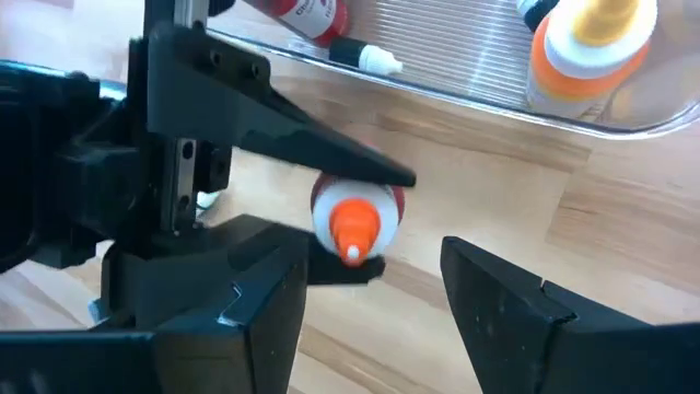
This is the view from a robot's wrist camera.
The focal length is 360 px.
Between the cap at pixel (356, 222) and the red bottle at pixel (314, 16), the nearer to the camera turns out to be the cap.
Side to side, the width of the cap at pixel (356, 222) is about 0.6 inches.
